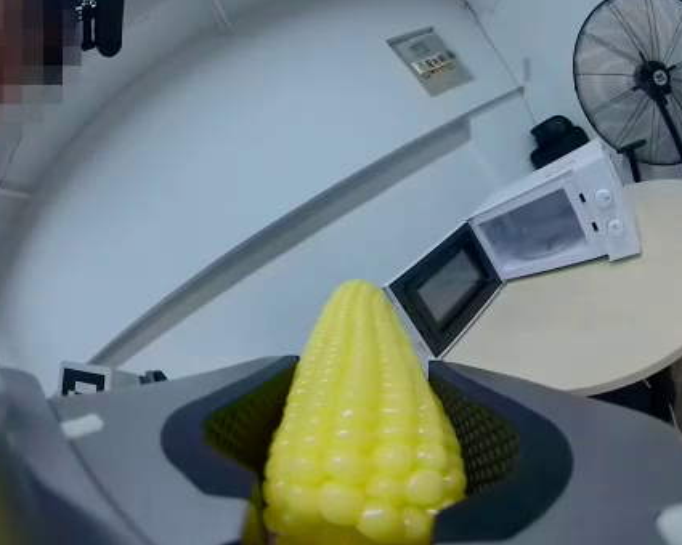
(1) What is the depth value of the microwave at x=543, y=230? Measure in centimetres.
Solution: The depth is 69.2cm.
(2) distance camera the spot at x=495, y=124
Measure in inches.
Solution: About 51.6in.
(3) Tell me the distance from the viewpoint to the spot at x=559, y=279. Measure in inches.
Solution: Maybe 19.9in.
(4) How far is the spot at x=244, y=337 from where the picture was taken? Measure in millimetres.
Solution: Looks like 1512mm.
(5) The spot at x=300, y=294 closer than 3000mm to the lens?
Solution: Yes
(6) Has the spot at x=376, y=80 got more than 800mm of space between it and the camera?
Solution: Yes
